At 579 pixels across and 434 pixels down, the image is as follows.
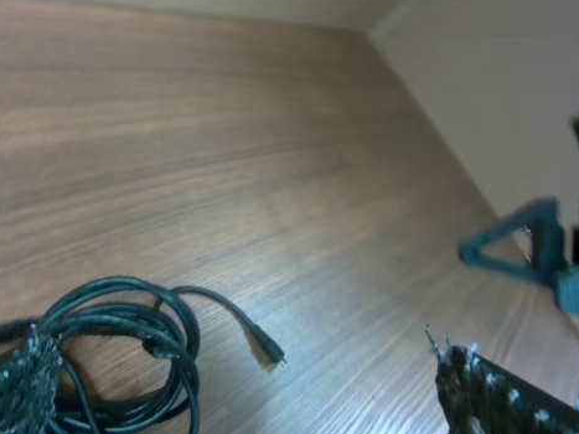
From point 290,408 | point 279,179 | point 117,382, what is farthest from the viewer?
point 279,179

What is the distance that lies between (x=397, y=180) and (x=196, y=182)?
0.380 metres

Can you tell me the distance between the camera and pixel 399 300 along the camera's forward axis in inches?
20.82

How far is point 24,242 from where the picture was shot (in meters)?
0.283

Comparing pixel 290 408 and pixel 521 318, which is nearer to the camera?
pixel 290 408

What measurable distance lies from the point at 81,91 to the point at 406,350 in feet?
1.504

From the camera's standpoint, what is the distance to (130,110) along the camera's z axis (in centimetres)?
40.4

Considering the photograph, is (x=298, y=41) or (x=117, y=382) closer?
(x=117, y=382)

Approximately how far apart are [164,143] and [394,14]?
695 mm

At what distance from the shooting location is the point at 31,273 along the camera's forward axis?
0.277 meters

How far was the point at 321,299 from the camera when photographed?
1.457 ft

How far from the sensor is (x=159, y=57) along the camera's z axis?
1.538 ft

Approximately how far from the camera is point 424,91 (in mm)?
889

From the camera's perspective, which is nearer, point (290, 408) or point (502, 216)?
point (290, 408)

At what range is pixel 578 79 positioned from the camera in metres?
0.732

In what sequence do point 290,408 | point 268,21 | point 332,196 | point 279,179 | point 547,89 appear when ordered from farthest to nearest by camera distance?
point 547,89 > point 268,21 > point 332,196 > point 279,179 > point 290,408

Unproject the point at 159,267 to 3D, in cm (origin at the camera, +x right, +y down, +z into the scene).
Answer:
(-11.4, 4.4, 34.2)

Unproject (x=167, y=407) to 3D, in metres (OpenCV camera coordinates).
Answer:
(-0.084, 0.131, 0.268)

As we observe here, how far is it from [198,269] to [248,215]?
96 mm

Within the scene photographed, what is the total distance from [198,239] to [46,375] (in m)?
0.297

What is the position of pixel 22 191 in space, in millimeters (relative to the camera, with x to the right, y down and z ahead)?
(-211, -20, 299)

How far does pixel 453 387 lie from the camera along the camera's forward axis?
93mm

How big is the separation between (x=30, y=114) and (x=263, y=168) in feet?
0.824
